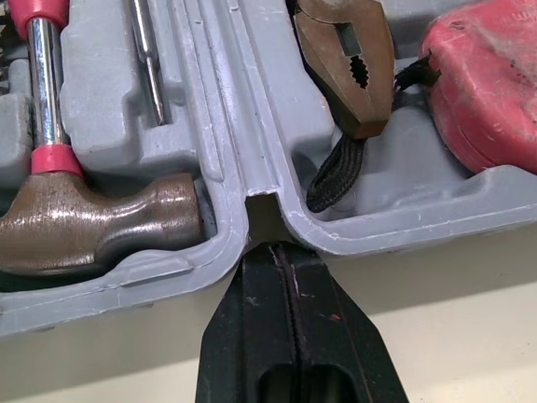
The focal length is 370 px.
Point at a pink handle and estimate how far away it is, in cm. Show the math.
Position in the image: (51, 158)
Edge pixels: (32, 158), (77, 160)
Span in pixels = √((77 - 32)² + (160 - 158)²) = 45 px
Actual span ≈ 1.1 cm
Depth = focal length × actual span / span in pixels = 370 × 1.1 / 45 = 9.0 cm
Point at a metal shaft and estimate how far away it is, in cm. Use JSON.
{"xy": [46, 67], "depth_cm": 10.4}
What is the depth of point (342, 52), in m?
0.10
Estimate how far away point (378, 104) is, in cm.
9.6
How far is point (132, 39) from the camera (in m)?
0.11
